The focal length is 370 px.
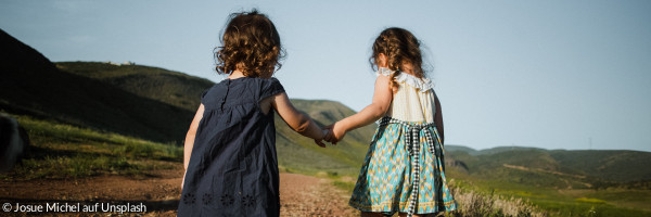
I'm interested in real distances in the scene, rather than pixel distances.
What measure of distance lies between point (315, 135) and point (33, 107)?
83.7 ft

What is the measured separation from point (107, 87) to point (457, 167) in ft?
162

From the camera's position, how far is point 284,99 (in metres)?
2.43

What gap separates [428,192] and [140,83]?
219 feet

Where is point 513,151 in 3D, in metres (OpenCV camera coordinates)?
(29.65, 6.75, 58.53)

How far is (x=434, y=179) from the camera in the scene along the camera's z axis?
2662mm

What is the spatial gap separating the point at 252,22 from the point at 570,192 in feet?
42.0

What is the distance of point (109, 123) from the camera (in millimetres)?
32875

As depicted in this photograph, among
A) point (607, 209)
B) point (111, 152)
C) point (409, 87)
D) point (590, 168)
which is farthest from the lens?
point (590, 168)

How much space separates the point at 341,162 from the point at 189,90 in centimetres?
3137

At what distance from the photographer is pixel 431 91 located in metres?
3.01

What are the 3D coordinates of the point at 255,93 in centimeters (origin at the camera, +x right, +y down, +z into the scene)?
(-45, -9, 237)

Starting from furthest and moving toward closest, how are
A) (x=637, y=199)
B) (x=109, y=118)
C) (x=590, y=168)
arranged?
(x=109, y=118) > (x=590, y=168) > (x=637, y=199)

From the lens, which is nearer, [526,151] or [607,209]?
[607,209]

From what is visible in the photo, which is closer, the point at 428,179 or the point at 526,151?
the point at 428,179

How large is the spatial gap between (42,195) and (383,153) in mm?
4446

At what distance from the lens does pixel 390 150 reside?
2752mm

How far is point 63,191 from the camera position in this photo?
5066 millimetres

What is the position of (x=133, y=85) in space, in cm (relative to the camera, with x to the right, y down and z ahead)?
(-3099, -377, 6012)

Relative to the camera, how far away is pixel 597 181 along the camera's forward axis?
13828 mm

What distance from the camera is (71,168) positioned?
673 cm

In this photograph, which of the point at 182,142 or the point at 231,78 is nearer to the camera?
the point at 231,78

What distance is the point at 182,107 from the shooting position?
58656mm
